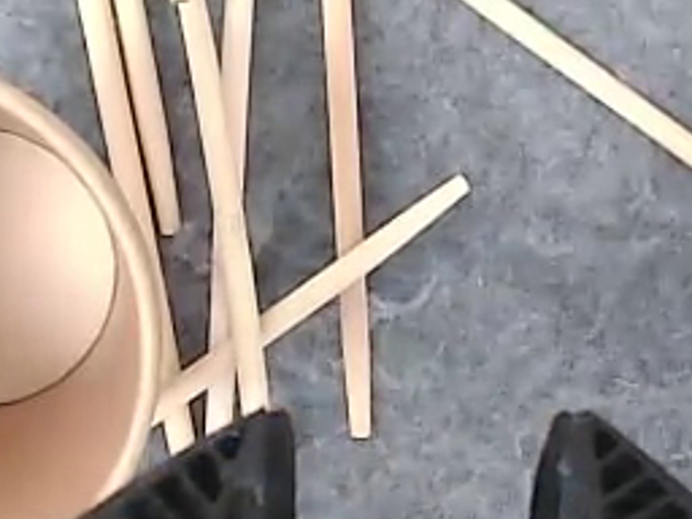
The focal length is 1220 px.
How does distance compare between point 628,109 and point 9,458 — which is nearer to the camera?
point 9,458

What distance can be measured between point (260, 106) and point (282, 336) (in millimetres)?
47

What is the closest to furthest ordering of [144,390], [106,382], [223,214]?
[144,390] < [106,382] < [223,214]

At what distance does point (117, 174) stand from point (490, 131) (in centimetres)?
7.6

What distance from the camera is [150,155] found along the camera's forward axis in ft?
0.788

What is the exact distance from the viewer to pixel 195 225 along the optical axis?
9.66 inches

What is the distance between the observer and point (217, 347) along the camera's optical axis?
0.241 meters

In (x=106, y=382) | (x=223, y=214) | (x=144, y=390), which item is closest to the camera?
(x=144, y=390)

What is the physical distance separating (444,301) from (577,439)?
127 millimetres

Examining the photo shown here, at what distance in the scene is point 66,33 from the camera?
240 mm

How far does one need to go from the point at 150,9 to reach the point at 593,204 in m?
0.099

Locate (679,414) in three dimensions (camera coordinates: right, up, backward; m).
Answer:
(0.072, -0.034, -0.261)

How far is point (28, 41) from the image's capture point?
0.240 meters

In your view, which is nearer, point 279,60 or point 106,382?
point 106,382

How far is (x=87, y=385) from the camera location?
21.6 cm

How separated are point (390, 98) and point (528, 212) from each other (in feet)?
0.123

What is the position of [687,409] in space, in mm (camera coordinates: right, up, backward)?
(74, -32, -261)

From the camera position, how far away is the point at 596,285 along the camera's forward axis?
25.6cm

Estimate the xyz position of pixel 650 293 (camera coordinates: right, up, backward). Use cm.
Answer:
(6.5, -0.7, -25.8)

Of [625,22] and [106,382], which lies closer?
[106,382]

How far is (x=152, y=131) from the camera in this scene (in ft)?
0.783

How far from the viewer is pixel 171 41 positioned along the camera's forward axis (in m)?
0.242

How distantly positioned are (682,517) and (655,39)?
0.160 m
